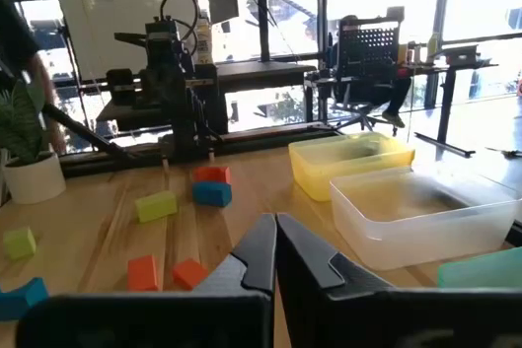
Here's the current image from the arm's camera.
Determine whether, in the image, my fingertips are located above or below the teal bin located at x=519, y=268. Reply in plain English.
The fingertips appear above the teal bin located at x=519, y=268 in the image.
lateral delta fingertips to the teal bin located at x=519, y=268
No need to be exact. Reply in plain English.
That's 22cm to the right.
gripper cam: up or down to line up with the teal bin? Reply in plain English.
The answer is down.
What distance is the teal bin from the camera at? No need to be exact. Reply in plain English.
27cm, roughly.
